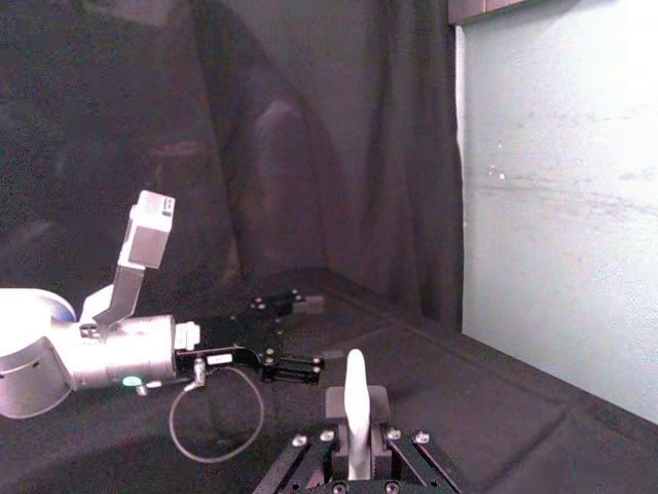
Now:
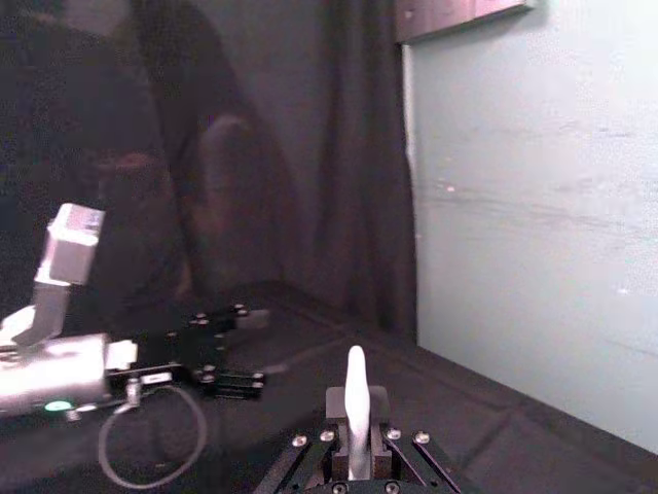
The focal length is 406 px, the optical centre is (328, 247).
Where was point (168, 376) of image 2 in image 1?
[229, 357]
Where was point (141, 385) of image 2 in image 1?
[205, 365]
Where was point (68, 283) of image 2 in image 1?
[144, 267]
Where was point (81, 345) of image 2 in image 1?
[153, 325]
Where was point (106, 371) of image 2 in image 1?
[174, 350]
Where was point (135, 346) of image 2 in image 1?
[198, 328]
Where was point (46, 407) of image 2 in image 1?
[123, 381]
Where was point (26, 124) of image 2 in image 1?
[89, 114]
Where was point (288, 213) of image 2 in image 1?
[334, 200]
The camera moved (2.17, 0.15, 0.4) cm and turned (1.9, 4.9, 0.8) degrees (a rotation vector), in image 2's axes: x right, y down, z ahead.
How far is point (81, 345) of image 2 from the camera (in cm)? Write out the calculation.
Same point in image 1: (153, 325)
Lens distortion: small
Without the rotation = (153, 325) rotated by (-1.9, -4.9, -0.8) degrees = (110, 345)
Shift in x = 110 - 81 = 29 px
Pixels from centre = 110 - 328 = -218 px
Depth = (focal length * move right - pixels from centre * move ahead) / shift = (406 * 2.17 - (-218) * 0.4) / 29 = (881.02 - (-87.2)) / 29 = 968.22 / 29 = 33.4 cm
